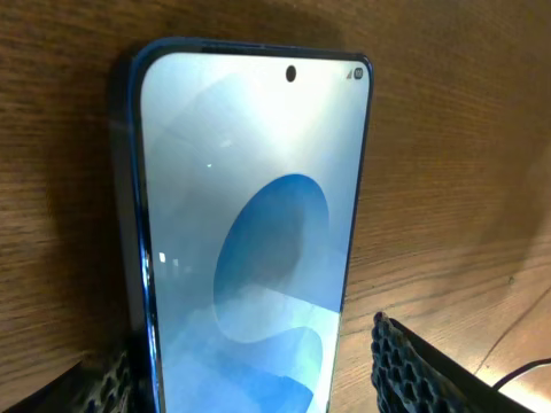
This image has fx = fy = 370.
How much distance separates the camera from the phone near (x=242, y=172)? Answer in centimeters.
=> 8.0 cm
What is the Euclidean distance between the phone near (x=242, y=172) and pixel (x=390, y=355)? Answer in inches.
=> 2.1 in
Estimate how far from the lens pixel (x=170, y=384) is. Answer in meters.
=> 0.084 m
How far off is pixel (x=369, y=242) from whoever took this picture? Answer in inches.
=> 5.7 in
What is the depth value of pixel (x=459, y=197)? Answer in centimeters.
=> 18.1 cm
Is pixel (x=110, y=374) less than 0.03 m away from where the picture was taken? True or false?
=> False
